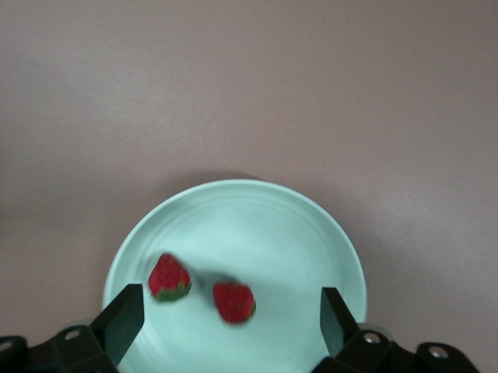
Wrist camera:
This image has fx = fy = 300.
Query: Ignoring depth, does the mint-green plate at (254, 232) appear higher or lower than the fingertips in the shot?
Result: higher
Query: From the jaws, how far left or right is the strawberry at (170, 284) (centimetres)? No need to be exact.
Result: left: 5 centimetres
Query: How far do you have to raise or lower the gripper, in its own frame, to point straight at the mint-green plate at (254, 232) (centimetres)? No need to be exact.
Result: up: 2 centimetres
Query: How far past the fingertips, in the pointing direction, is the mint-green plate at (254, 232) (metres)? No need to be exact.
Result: 0.08 metres
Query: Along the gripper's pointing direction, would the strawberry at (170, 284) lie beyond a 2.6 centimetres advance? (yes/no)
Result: yes
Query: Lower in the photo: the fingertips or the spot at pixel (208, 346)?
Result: the spot at pixel (208, 346)
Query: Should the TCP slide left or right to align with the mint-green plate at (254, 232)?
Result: right
